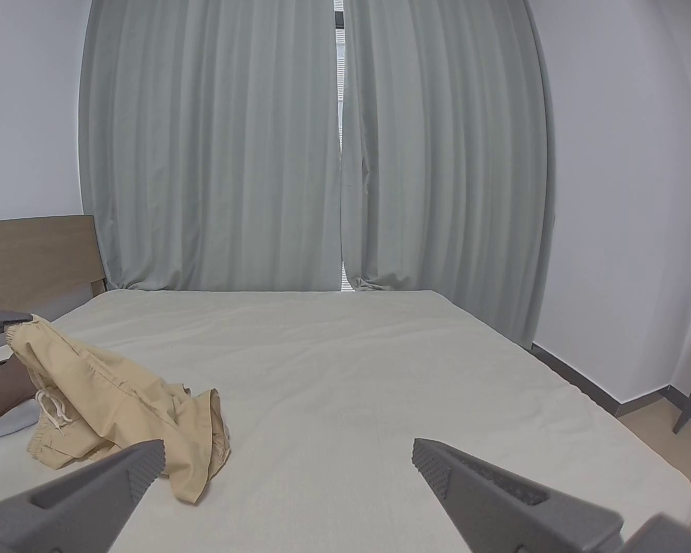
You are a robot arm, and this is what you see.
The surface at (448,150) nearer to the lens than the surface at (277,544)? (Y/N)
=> N.
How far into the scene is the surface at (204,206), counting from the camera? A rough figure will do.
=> 1.3 metres, roughly.
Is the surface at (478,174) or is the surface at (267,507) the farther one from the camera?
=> The surface at (478,174) is more distant.
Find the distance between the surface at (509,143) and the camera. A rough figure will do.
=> Approximately 1.4 metres.
